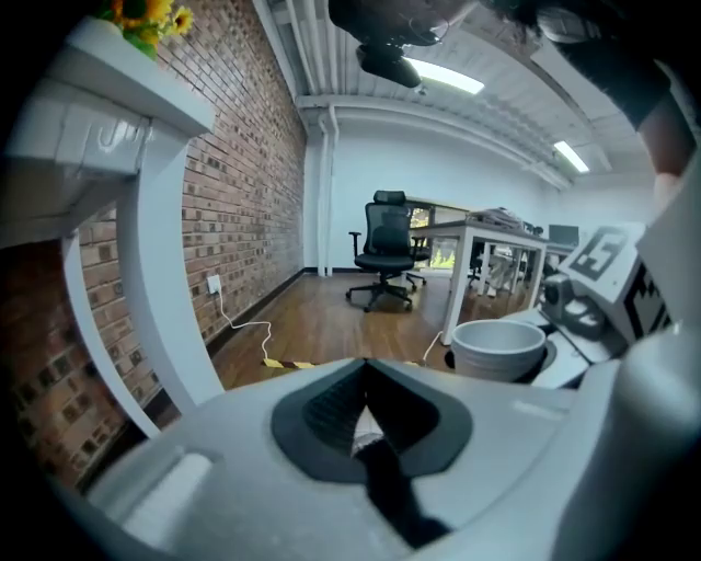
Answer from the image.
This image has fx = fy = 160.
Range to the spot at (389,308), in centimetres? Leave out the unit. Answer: 140.7
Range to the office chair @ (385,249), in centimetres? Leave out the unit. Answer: 162.7
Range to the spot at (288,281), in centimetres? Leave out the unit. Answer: 187.9
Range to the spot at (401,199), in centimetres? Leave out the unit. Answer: 155.4
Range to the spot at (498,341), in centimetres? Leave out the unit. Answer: 12.5
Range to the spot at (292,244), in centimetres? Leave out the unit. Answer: 200.8
